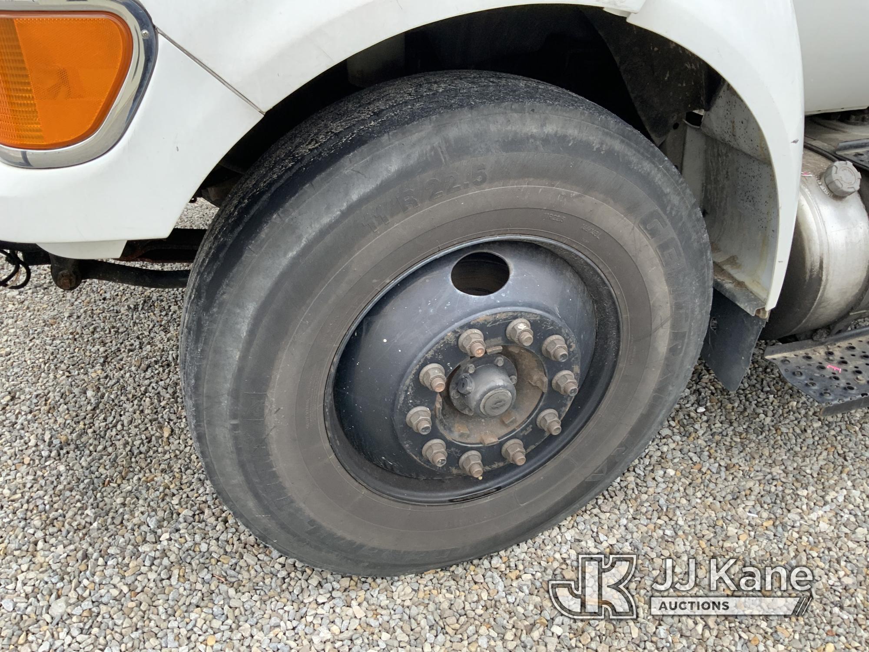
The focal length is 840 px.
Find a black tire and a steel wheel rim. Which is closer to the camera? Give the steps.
Black tire: pixel (377, 236), depth ≈ 139.6 cm
Steel wheel rim: pixel (538, 454), depth ≈ 177.8 cm
Depths: 139.6 < 177.8
Answer: black tire
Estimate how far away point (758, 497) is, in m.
2.006
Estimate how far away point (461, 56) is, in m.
1.689
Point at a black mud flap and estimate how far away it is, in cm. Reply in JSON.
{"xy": [730, 340], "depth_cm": 188.8}
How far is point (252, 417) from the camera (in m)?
1.459
